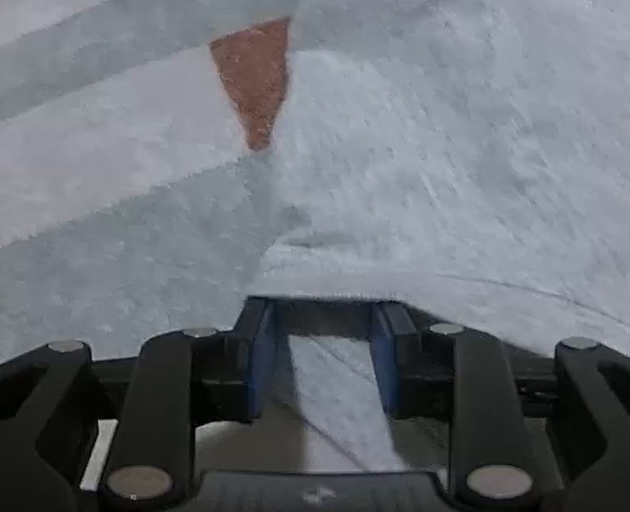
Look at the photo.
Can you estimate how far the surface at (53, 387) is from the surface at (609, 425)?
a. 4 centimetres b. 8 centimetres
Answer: b.
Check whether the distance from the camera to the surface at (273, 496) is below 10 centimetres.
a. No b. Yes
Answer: b.
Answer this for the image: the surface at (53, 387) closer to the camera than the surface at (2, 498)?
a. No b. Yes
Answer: a.
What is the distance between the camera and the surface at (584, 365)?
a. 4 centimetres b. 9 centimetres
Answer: b.
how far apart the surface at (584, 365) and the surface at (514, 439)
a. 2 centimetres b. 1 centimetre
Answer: a.
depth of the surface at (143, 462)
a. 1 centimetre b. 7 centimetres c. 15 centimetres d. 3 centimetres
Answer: b.
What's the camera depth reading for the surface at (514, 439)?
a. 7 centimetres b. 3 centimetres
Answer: a.
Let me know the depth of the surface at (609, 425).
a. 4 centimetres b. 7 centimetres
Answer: b.
